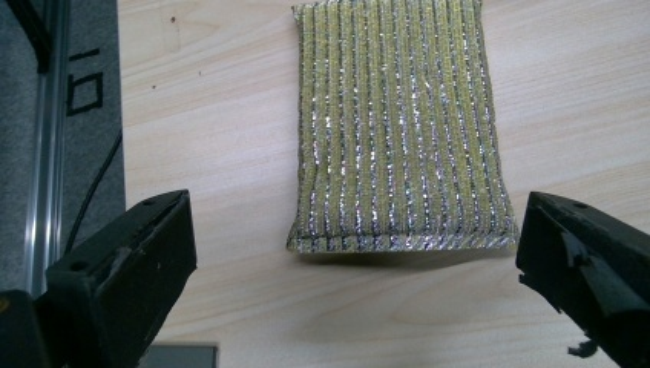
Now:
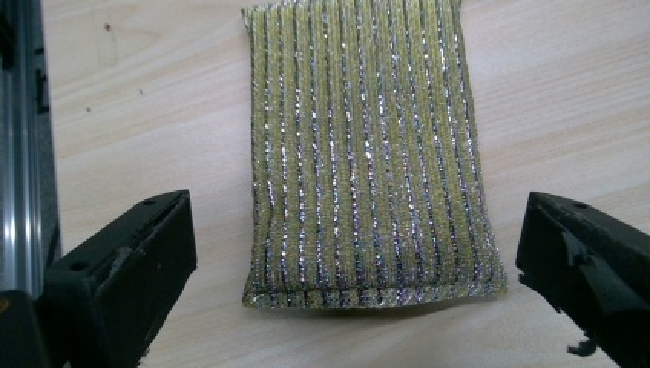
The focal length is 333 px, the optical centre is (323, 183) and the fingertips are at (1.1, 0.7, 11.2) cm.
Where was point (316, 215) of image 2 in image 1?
[356, 171]
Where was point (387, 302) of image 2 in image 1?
[414, 247]
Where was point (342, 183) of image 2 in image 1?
[379, 145]
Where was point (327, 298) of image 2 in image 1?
[362, 242]
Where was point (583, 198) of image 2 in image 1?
[587, 171]
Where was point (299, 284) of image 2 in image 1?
[339, 229]
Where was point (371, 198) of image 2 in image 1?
[404, 157]
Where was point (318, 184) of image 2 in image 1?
[357, 146]
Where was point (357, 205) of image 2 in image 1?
[391, 162]
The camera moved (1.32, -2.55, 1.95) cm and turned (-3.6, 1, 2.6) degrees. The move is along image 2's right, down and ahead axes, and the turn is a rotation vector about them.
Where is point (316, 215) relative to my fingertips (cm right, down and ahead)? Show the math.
Match in image 1: (356, 171)
Lens distortion: small
Corrected for the turn = (356, 171) rotated by (3.6, -1, -2.6) degrees = (349, 149)
Disparity in y = 149 - 215 = -66 px
Pixels from centre = 149 - 183 = -34 px
Depth = (focal length × move down - pixels from centre × move ahead) / disparity = (333 × (-2.55) - (-34) × 1.95) / (-66) = (-849.15 - (-66.3)) / (-66) = -782.85 / (-66) = 11.9 cm
Right of the camera = (x - centre x) × depth / focal length = (316 - 323) × 11.9 / 333 = -0.3 cm
Down from the camera = (y - centre y) × depth / focal length = (215 - 183) × 11.9 / 333 = 1.1 cm
From the fingertips = (right, down, depth) - fingertips = (-0.3, 1.1, 11.9) - (1.1, 0.7, 11.2) = (-1.4, 0.4, 0.7) cm
Between the fingers? yes
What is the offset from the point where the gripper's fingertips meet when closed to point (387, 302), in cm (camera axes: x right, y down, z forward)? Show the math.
Match in image 1: (414, 247)
Lens distortion: small
Corrected for the turn = (414, 247) rotated by (3.6, -1, -2.6) degrees = (409, 221)
Disparity in y = 221 - 302 = -81 px
Pixels from centre = 221 - 183 = 38 px
Depth = (focal length × move down - pixels from centre × move ahead) / disparity = (333 × (-2.55) - 38 × 1.95) / (-81) = (-849.15 - 74.1) / (-81) = -923.25 / (-81) = 11.4 cm
Right of the camera = (x - centre x) × depth / focal length = (387 - 323) × 11.4 / 333 = 2.2 cm
Down from the camera = (y - centre y) × depth / focal length = (302 - 183) × 11.4 / 333 = 4.1 cm
From the fingertips = (right, down, depth) - fingertips = (2.2, 4.1, 11.4) - (1.1, 0.7, 11.2) = (1.1, 3.4, 0.2) cm
Between the fingers? no
